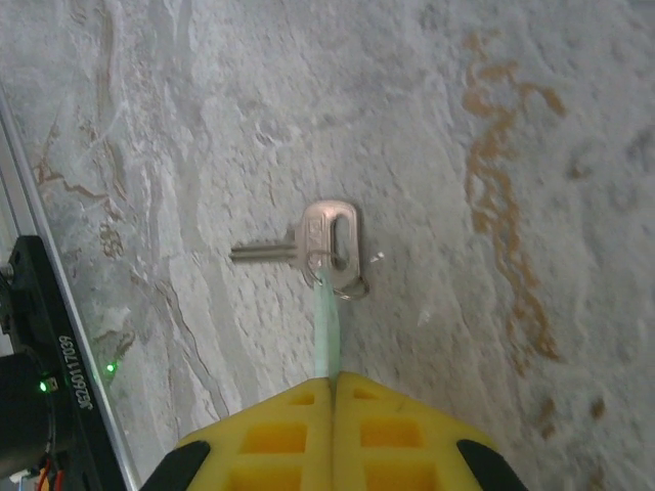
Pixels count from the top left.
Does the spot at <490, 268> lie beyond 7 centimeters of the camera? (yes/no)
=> Yes
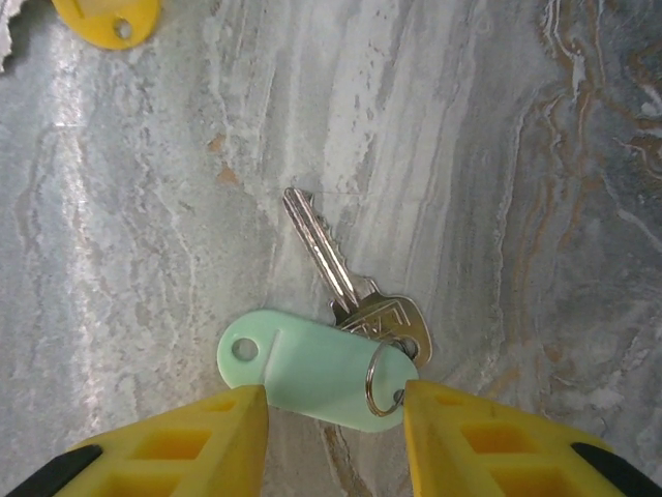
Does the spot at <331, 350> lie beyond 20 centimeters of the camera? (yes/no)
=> No
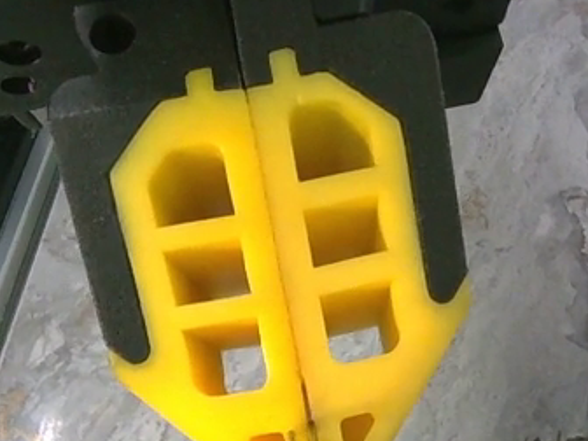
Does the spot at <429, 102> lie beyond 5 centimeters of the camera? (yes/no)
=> Yes
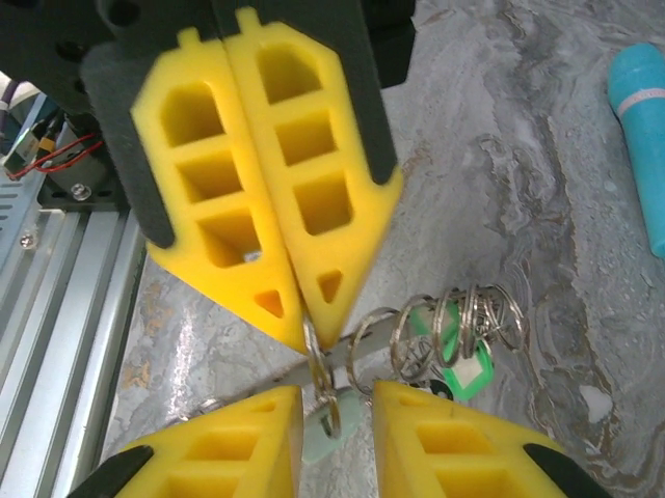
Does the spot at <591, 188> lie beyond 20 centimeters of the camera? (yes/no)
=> Yes
